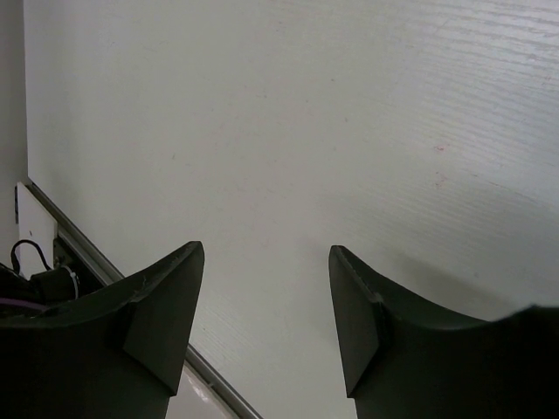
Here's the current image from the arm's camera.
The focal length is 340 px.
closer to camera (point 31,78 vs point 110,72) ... point 110,72
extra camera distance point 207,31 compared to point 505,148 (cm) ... 12
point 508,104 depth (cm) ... 18
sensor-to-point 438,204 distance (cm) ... 21
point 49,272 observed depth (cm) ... 55
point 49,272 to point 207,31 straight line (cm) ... 47
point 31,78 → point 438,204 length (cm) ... 70
